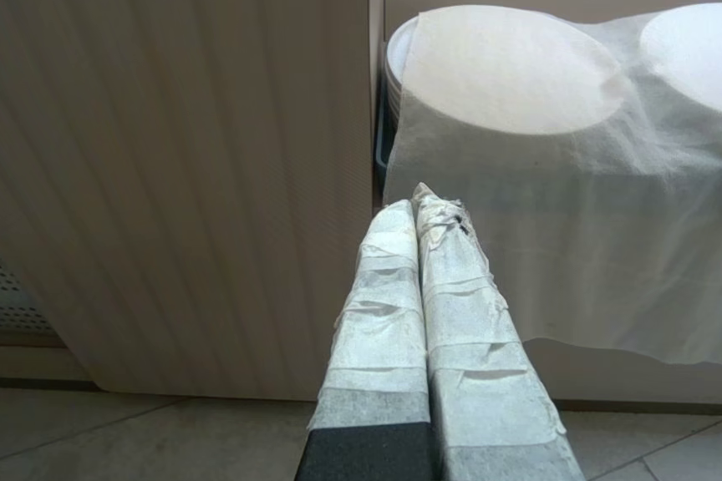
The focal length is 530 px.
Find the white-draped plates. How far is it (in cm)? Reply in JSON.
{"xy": [511, 64], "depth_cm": 52.9}
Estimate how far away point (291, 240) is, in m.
0.52
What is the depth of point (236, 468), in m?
0.73
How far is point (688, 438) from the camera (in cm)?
73.7
